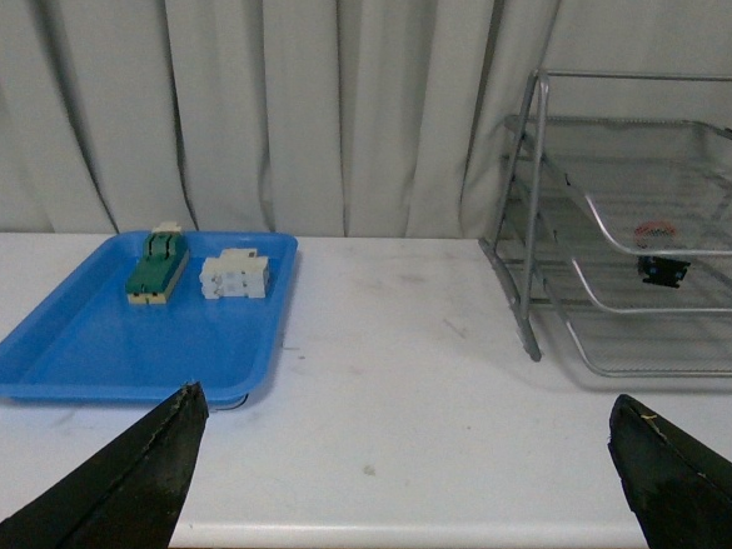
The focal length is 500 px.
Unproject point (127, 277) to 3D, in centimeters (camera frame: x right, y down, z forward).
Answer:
(-31.6, 0.3, 65.0)

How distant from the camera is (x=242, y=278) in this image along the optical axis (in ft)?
1.951

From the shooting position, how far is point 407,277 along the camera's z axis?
0.670 m

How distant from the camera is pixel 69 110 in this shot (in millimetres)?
651

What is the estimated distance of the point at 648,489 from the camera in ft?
0.288

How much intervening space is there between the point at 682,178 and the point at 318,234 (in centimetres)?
50.8

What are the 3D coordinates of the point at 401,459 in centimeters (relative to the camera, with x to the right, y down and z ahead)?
(2.8, 15.1, 40.4)

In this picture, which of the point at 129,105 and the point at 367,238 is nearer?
the point at 129,105

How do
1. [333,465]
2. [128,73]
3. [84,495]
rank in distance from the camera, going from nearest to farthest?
[84,495] < [333,465] < [128,73]

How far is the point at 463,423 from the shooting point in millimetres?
442

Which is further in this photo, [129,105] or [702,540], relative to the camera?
[129,105]

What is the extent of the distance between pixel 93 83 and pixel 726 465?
28.63 inches

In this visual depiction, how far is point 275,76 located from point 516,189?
33.8 cm

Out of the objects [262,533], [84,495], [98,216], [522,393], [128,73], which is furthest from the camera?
[98,216]

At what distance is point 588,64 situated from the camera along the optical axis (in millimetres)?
620

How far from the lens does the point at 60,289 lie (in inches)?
22.12

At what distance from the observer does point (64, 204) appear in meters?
0.717

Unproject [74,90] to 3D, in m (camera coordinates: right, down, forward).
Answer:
(-0.378, -0.238, 0.638)

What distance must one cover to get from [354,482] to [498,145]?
479 millimetres

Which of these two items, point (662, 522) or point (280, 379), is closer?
point (662, 522)

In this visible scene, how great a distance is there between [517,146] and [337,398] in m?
0.366

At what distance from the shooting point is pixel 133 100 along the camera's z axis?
25.03 inches

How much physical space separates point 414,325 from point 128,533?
0.506 metres
